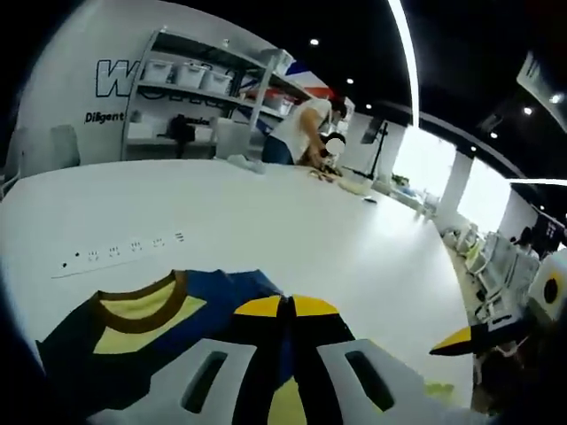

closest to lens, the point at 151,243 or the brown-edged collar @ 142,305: the brown-edged collar @ 142,305
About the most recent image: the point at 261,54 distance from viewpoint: 2064 mm
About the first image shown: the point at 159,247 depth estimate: 244 mm
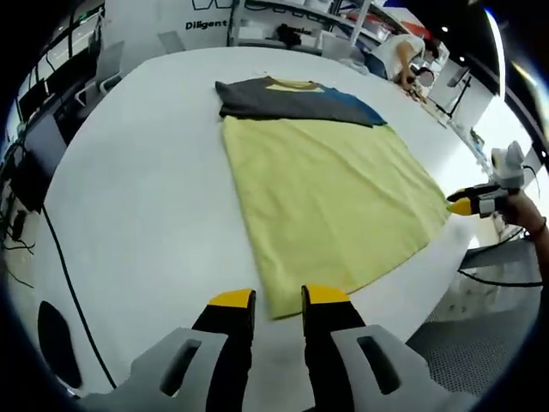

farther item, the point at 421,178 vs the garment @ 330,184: the point at 421,178
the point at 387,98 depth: 562 mm
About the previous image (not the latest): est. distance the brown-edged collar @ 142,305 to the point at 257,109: 2359 mm
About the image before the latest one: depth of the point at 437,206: 4174 mm
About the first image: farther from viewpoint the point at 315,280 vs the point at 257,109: the point at 257,109
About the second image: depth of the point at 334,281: 136 mm
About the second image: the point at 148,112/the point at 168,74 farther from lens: the point at 168,74
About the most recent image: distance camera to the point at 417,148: 330 mm
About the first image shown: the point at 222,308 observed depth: 191 mm
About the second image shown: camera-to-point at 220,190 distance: 165 mm
